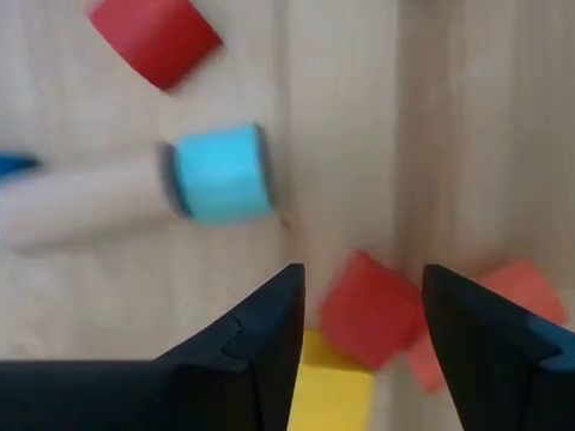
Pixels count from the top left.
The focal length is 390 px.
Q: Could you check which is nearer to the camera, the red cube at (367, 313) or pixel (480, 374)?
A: Pixel (480, 374) is closer.
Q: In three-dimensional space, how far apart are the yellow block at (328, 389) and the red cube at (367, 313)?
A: Looks like 31 mm.
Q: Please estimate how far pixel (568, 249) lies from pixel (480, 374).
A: Looks like 120 mm.
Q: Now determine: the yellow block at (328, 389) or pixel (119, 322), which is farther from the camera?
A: It would be pixel (119, 322).
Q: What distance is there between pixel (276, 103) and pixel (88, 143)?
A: approx 75 mm
